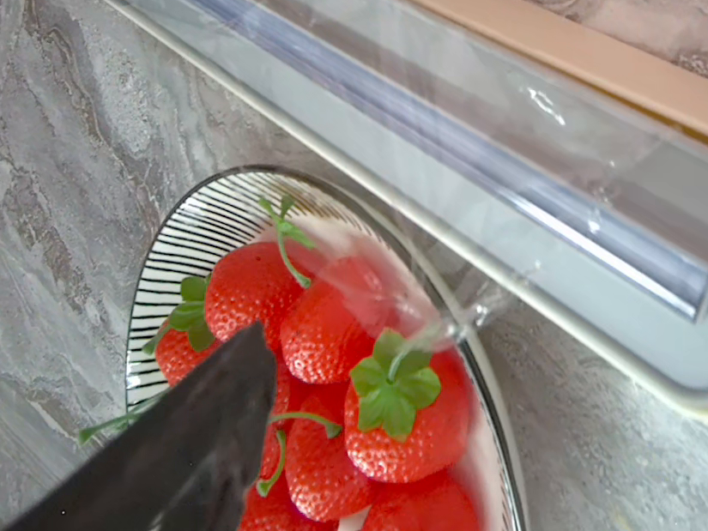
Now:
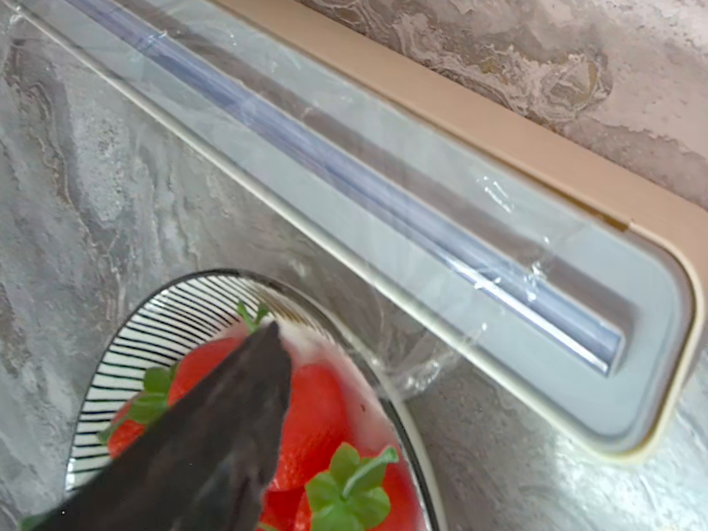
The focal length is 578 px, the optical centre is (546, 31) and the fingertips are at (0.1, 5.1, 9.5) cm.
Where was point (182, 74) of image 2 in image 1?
out of view
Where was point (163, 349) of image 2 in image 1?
[196, 260]
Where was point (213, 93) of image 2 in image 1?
[212, 6]
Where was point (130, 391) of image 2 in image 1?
[170, 306]
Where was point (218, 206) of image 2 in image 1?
[239, 118]
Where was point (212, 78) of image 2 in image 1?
out of view
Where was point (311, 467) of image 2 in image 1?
[355, 355]
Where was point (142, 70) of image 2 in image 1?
out of view
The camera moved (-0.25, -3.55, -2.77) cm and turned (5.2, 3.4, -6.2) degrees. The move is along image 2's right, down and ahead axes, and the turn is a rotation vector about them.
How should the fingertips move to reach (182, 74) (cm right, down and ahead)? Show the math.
In image 1: out of view, so can't triangulate
Depth by eye ≈ 21.7 cm
Right of the camera = (x - centre x) * depth / focal length = (182 - 546) * 21.7 / 578 = -13.7 cm
Down from the camera = (y - centre y) * depth / focal length = (74 - 31) * 21.7 / 578 = 1.6 cm
From the fingertips = (right, down, depth) - fingertips = (-13.7, 1.6, 21.7) - (0.1, 5.1, 9.5) = (-13.8, -3.5, 12.2) cm
Between the fingers? no
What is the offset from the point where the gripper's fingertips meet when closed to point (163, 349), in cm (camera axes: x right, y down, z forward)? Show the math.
In image 1: (196, 260)
Lens distortion: small, but non-square pixels can throw off triangulation
Depth by eye ≈ 25.8 cm
Right of the camera ≈ -17.2 cm
Down from the camera ≈ 13.3 cm
From the fingertips = (right, down, depth) - fingertips = (-17.2, 13.3, 25.8) - (0.1, 5.1, 9.5) = (-17.3, 8.2, 16.3) cm
Between the fingers? no
